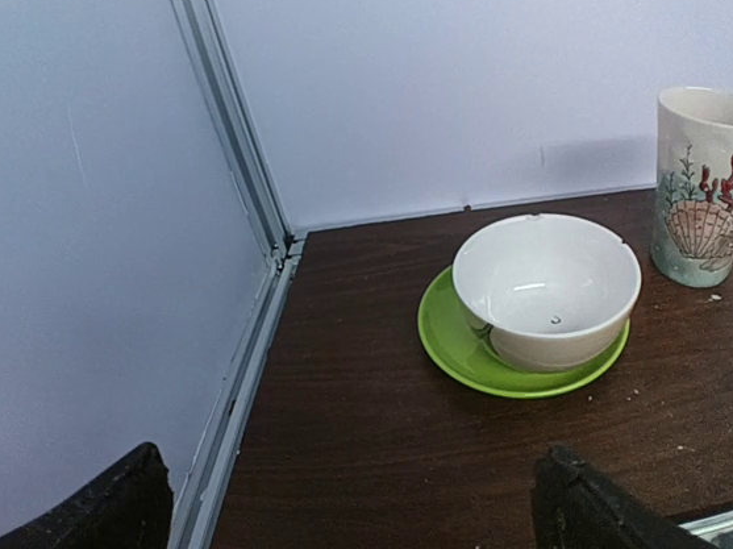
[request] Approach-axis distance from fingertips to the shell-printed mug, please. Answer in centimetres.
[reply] approximately 16.7 cm
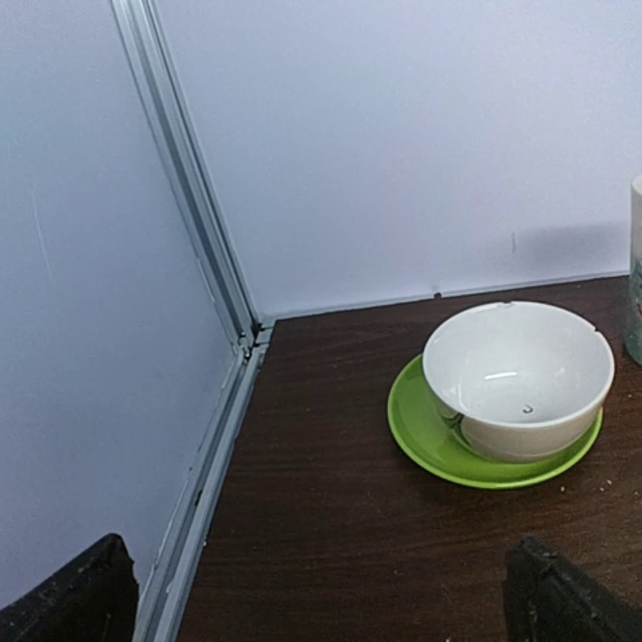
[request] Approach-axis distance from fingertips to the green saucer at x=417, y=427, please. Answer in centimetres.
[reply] approximately 18.2 cm
